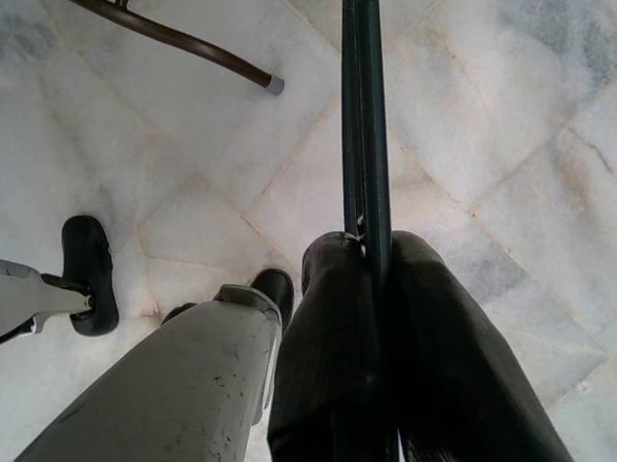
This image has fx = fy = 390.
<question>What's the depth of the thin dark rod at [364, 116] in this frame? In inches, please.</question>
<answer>Around 3.2 in.</answer>
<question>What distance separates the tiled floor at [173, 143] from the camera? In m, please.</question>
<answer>Around 0.617 m.</answer>
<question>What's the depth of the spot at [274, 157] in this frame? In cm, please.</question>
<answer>Around 61.3 cm.</answer>
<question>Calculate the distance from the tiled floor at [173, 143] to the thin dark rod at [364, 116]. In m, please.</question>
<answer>Around 0.589 m.</answer>
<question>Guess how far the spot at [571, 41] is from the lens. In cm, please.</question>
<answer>Around 60.4 cm.</answer>
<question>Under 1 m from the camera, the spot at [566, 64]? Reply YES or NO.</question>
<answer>YES.</answer>
